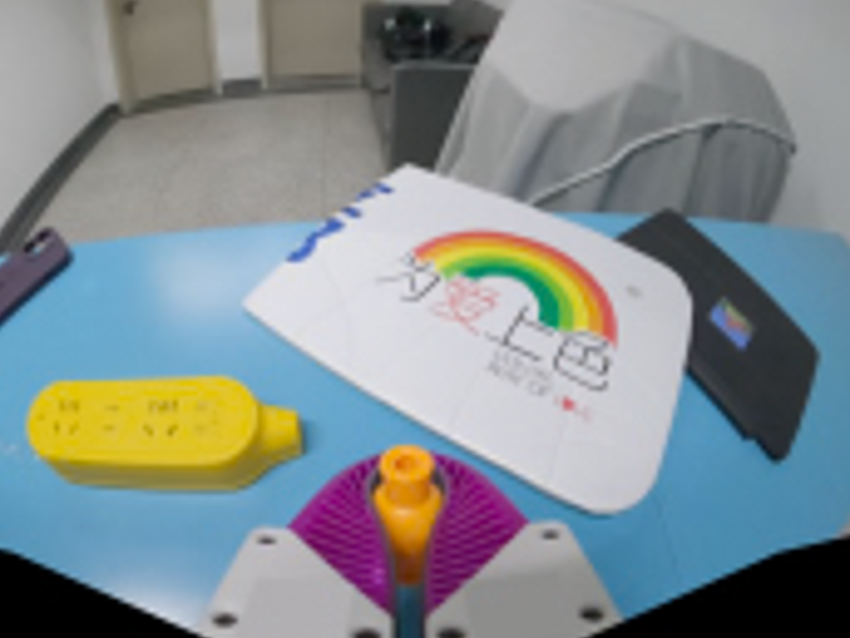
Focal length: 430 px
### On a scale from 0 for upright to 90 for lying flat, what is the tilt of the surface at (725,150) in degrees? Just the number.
11

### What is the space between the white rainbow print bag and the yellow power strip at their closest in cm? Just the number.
4.7

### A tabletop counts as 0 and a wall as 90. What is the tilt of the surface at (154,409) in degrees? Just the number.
1

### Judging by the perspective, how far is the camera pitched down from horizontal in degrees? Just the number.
49

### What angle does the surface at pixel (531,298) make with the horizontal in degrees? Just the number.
4

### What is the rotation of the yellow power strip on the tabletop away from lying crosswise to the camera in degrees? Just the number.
13

